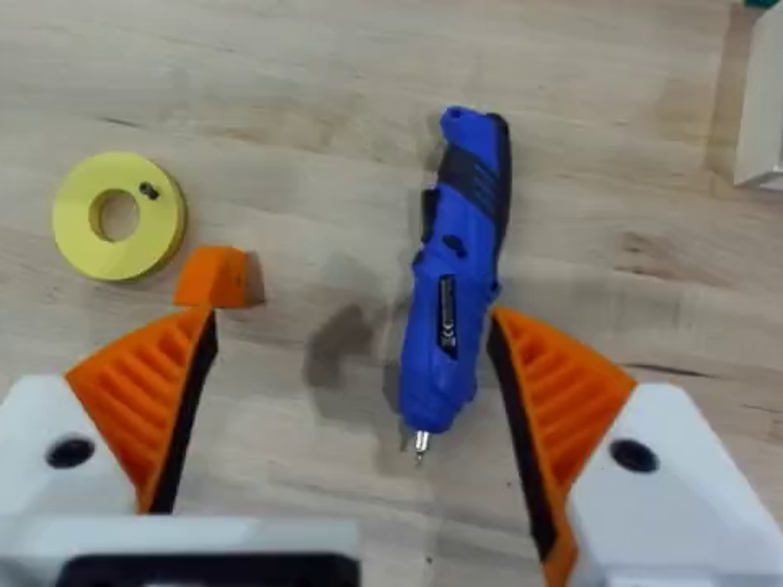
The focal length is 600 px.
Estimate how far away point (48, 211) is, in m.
0.429
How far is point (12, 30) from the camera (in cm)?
44.1
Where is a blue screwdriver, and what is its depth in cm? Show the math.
Position in the image: (465, 204)
Endpoints: (434, 433), (478, 113)
Apparent span = √((478 − 434)² + (433 − 113)²) = 323 px
Actual span ≈ 19.8 cm
Distance = focal length × actual span / apparent span = 600 × 19.8 / 323 = 36.8 cm
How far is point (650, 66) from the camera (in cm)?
39.7
